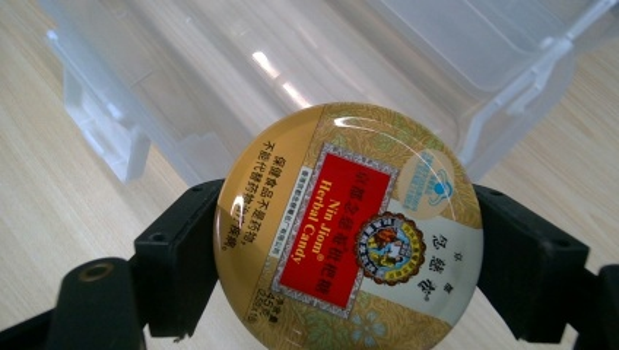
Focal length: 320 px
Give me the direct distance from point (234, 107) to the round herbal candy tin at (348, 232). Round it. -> About 21 cm
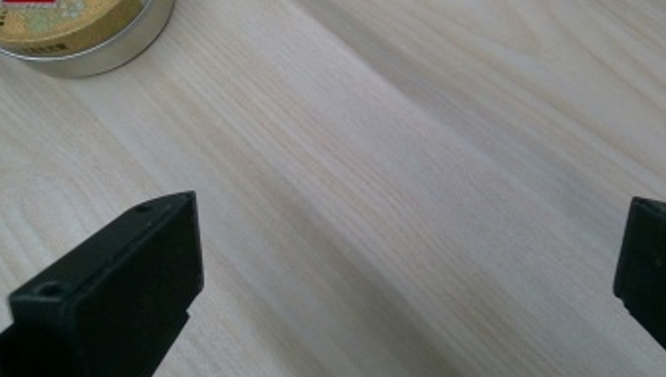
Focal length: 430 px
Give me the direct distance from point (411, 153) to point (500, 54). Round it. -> About 5 cm
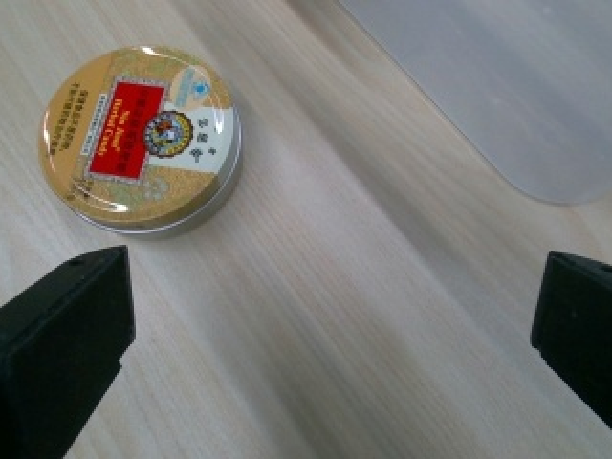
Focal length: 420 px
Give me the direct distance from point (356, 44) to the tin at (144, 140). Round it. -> About 10 cm
